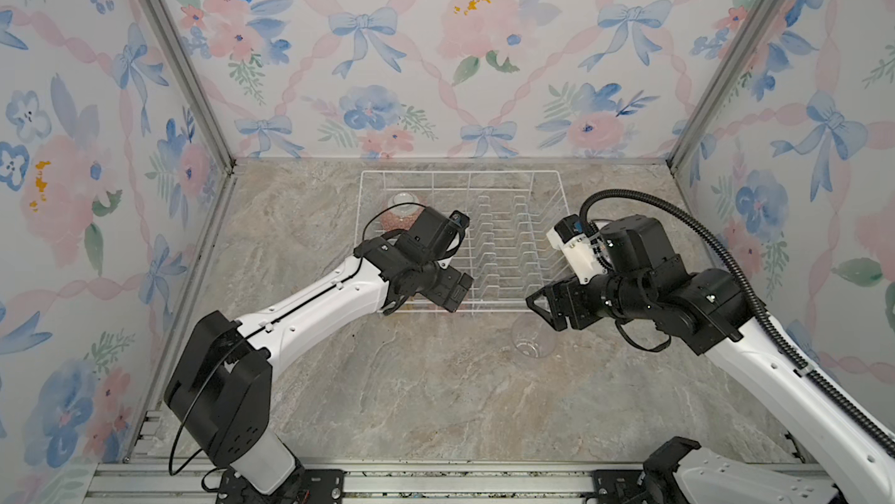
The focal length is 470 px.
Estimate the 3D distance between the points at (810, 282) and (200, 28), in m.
1.27
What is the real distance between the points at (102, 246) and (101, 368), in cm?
20.4
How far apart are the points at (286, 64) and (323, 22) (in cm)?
13.8
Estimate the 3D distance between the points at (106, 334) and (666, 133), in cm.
130.2
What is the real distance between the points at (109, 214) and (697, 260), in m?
1.17
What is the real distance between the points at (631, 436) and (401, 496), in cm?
40.8
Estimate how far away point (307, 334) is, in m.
0.49
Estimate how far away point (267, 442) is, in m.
0.56
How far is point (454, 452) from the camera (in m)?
0.80
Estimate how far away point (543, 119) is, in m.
1.17
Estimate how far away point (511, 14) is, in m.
0.96
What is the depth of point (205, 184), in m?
1.18
